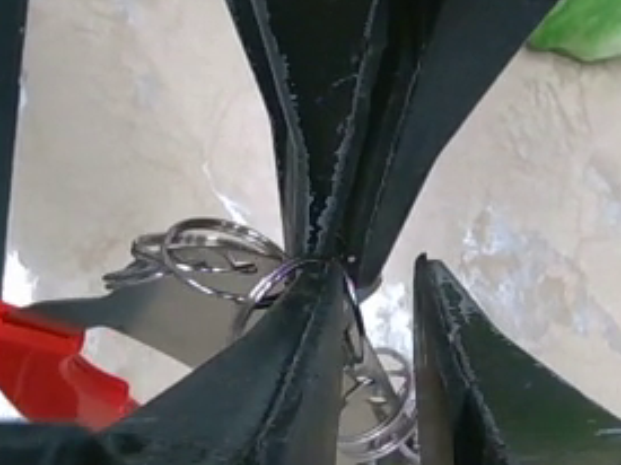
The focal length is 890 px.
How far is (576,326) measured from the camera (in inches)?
19.56

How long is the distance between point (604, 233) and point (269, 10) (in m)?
0.457

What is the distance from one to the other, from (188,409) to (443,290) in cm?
4.9

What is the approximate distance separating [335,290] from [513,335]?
38.3 cm

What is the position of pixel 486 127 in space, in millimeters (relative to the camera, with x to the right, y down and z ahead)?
(110, -65, 543)

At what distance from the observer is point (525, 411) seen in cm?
8.3

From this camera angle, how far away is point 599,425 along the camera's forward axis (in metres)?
0.079

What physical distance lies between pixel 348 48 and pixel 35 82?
1.465 ft

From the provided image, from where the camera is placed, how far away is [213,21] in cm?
55.2

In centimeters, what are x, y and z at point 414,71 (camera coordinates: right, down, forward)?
(1.4, -2.1, 11.6)

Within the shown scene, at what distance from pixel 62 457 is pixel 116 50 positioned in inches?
20.68

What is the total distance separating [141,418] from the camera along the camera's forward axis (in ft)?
0.275

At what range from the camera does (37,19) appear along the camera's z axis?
539 millimetres

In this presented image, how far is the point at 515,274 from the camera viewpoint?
50.5 centimetres

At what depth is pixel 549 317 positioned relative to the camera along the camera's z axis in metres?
0.497

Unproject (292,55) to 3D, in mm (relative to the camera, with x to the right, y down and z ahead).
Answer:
(-2, -22, 112)

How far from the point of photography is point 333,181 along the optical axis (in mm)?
137
